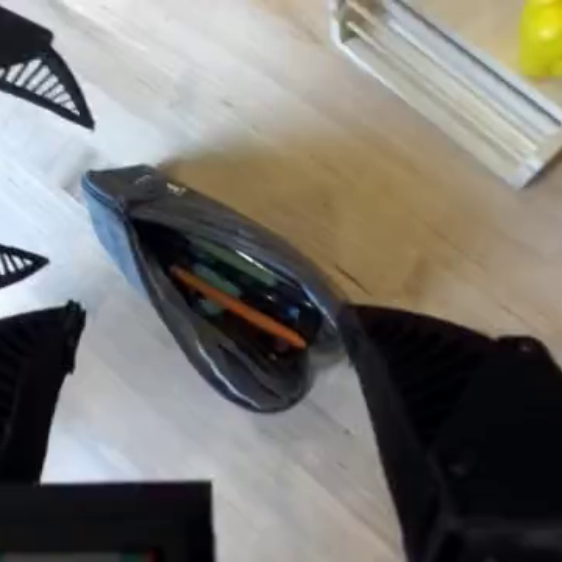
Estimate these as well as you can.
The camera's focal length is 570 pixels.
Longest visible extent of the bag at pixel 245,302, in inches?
Estimated 8.6 inches.
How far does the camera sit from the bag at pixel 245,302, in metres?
0.427 metres from the camera.
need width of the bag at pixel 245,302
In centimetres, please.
About 9.1 centimetres, judging by the image.
